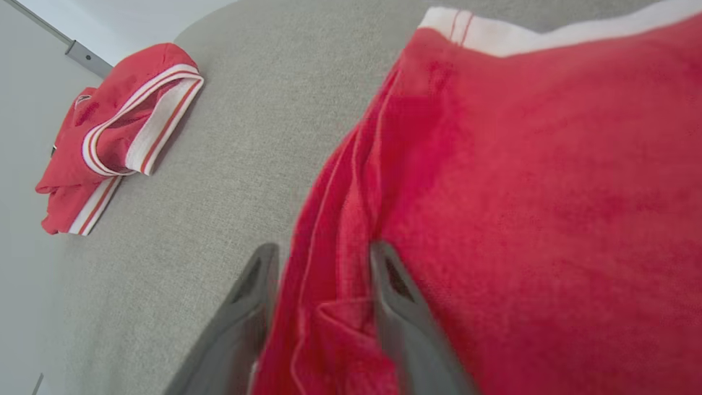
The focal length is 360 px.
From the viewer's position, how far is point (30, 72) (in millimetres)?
844

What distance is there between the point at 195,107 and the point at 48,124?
83.2 cm

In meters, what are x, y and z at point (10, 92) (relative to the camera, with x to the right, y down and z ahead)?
(-0.805, -0.251, 0.815)

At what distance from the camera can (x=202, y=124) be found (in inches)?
11.95

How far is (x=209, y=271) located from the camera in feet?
0.694

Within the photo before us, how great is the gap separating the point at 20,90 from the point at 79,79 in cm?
13.5

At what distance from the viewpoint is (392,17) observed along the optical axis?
0.226 metres

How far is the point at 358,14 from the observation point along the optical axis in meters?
0.250

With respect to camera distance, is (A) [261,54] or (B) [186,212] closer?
(B) [186,212]

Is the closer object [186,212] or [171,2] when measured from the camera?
[186,212]

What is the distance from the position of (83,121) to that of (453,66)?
364 mm

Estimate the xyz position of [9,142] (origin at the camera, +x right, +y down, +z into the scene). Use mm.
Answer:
(-816, -134, 814)

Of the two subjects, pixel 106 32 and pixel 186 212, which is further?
pixel 106 32

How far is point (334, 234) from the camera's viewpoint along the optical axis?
0.124 metres

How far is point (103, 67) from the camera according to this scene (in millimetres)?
959

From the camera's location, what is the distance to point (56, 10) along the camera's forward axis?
0.874 m

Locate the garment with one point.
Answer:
(559,209)

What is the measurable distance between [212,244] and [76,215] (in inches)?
8.79
